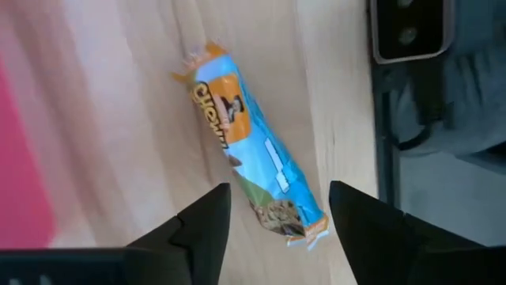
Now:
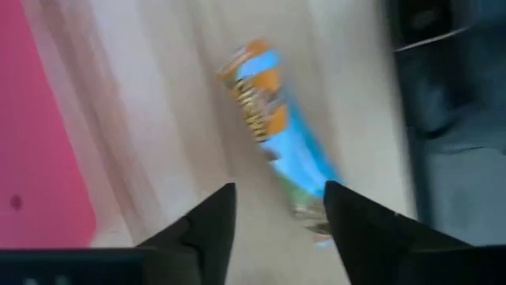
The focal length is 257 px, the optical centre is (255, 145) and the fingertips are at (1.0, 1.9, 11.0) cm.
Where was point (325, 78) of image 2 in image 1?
[305, 84]
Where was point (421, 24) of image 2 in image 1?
[407, 41]
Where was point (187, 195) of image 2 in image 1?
[158, 196]
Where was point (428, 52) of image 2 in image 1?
[408, 69]
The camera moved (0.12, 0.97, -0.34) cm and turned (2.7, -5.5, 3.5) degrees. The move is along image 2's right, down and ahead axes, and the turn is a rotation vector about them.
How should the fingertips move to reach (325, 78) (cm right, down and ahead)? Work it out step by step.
Same point in image 1: (305, 84)
Lens distortion: small
With the camera's turn undone = (305, 84) rotated by (-2.7, 5.5, -3.5) degrees = (327, 92)
Parallax in y = 92 - 78 = 14 px
Pixels from centre = 92 - 145 = -53 px
Depth = (focal length × move down - pixels from centre × move ahead) / parallax = (257 × 0.97 - (-53) × (-0.34)) / 14 = (249.29 - 18.02) / 14 = 231.27 / 14 = 16.5 cm
Right of the camera = (x - centre x) × depth / focal length = (325 - 255) × 16.5 / 257 = 4.5 cm
Down from the camera = (y - centre y) × depth / focal length = (78 - 145) × 16.5 / 257 = -4.3 cm
From the fingertips = (right, down, depth) - fingertips = (4.5, -4.3, 16.5) - (1.0, 1.9, 11.0) = (3.5, -6.2, 5.5) cm
Between the fingers? no
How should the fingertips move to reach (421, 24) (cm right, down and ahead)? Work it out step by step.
Same point in image 1: (407, 41)
Lens distortion: small
With the camera's turn undone = (407, 41) rotated by (-2.7, 5.5, -3.5) degrees = (432, 39)
Parallax in y = 39 - 24 = 15 px
Pixels from centre = 39 - 145 = -106 px
Depth = (focal length × move down - pixels from centre × move ahead) / parallax = (257 × 0.97 - (-106) × (-0.34)) / 15 = (249.29 - 36.04) / 15 = 213.25 / 15 = 14.2 cm
Right of the camera = (x - centre x) × depth / focal length = (421 - 255) × 14.2 / 257 = 9.2 cm
Down from the camera = (y - centre y) × depth / focal length = (24 - 145) × 14.2 / 257 = -6.7 cm
From the fingertips = (right, down, depth) - fingertips = (9.2, -6.7, 14.2) - (1.0, 1.9, 11.0) = (8.2, -8.6, 3.2) cm
Between the fingers? no
